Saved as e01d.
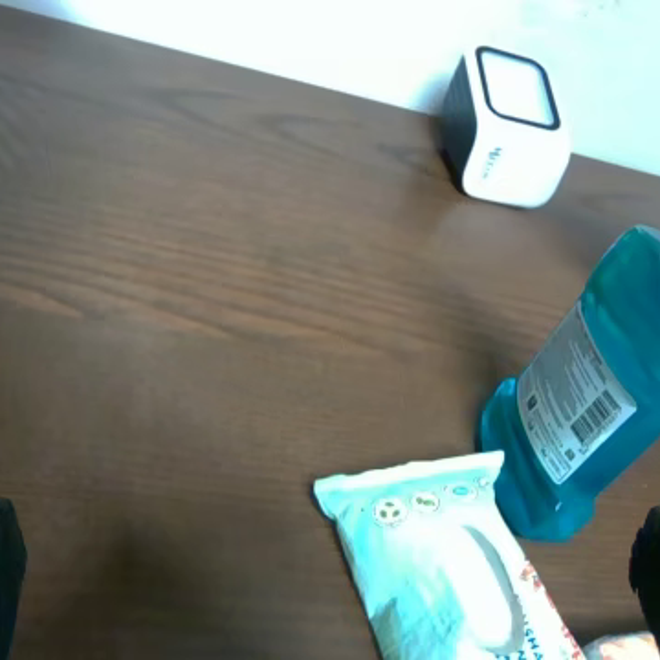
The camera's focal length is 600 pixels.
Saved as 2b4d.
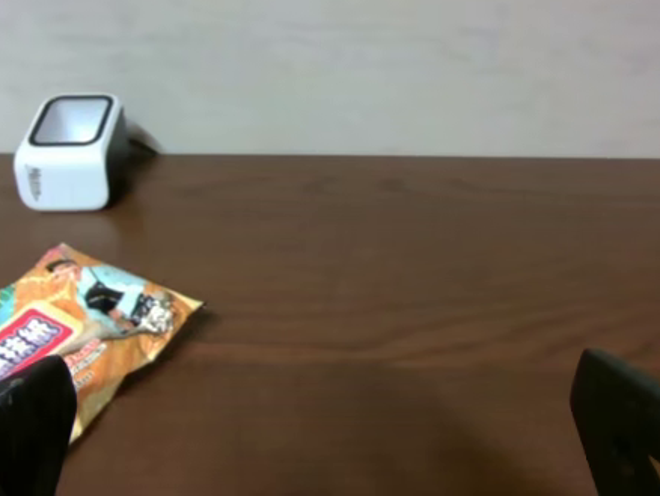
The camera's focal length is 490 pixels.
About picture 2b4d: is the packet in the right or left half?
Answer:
left
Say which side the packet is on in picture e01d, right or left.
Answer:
right
